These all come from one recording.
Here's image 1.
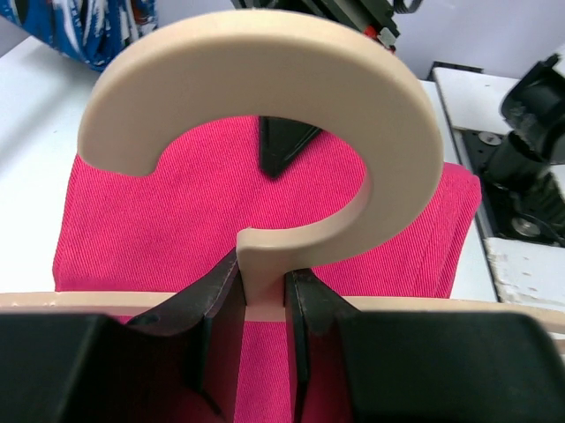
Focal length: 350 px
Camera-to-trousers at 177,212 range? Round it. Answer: ~21 cm.
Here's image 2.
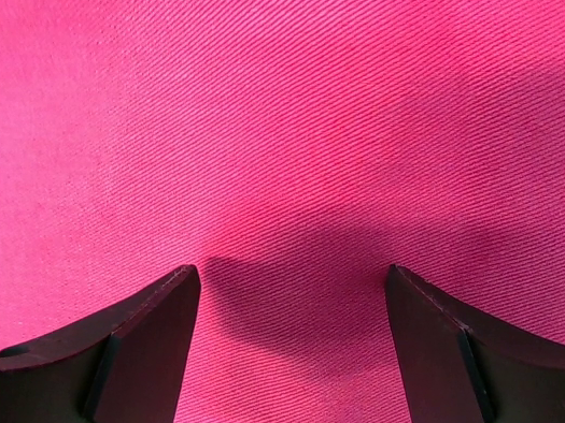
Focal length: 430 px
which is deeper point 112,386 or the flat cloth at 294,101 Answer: The flat cloth at 294,101.
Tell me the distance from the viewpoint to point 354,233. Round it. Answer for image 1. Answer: ~10 cm.
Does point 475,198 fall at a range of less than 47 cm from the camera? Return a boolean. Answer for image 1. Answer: True
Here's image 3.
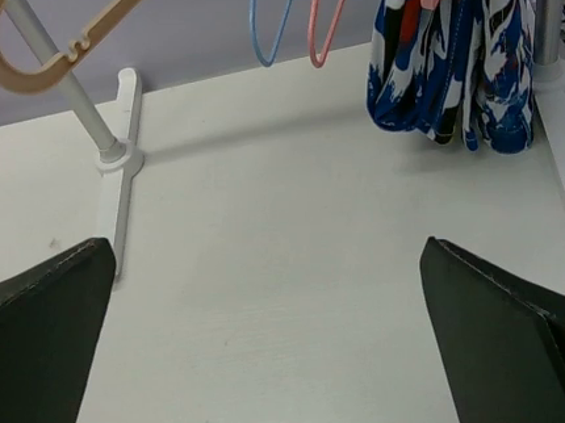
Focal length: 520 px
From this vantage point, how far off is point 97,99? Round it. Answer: ~81 cm.
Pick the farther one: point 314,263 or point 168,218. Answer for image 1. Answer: Point 168,218.
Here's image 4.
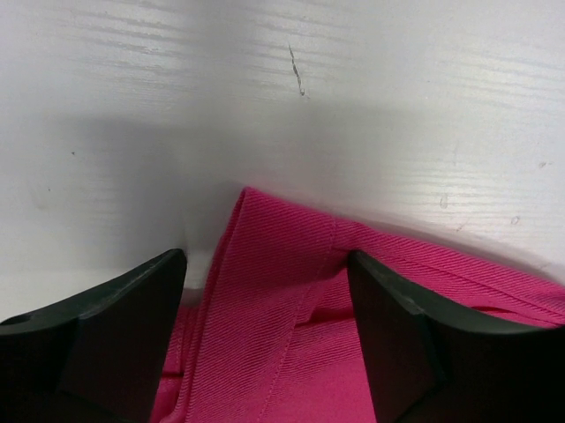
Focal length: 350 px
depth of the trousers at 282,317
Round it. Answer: ~15 cm.
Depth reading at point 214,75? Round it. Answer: ~12 cm.
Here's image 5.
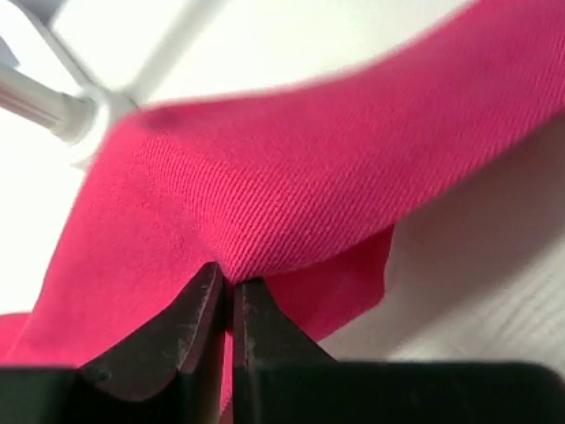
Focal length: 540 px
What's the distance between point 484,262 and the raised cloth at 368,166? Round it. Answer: ~11 cm.
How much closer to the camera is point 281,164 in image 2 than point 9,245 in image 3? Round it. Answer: 49 cm.
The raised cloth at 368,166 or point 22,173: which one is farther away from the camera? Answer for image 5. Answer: Point 22,173.
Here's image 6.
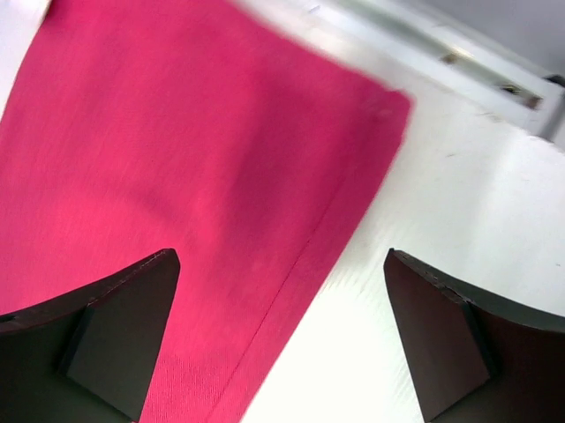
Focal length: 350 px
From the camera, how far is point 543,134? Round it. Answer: ~21 cm.
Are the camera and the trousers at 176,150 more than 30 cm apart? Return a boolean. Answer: False
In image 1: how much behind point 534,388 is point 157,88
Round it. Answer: ~4 cm.
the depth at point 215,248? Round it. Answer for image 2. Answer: ~16 cm.
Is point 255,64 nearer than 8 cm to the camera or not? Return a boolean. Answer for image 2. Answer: False
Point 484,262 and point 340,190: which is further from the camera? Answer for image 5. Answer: Point 484,262.
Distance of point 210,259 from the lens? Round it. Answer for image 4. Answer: ~15 cm.
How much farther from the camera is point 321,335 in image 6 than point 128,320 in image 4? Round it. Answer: 12 cm.
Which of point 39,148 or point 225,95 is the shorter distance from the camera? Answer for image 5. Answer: Point 225,95.
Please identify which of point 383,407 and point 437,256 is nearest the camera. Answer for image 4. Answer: Point 383,407.
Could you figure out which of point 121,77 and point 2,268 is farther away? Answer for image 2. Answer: Point 2,268.
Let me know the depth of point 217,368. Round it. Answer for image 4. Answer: ~16 cm.
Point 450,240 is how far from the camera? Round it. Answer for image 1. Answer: ~20 cm.
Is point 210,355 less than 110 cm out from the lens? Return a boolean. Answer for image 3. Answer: True
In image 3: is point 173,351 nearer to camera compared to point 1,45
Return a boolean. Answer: True
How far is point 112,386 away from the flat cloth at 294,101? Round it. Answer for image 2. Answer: ~10 cm.
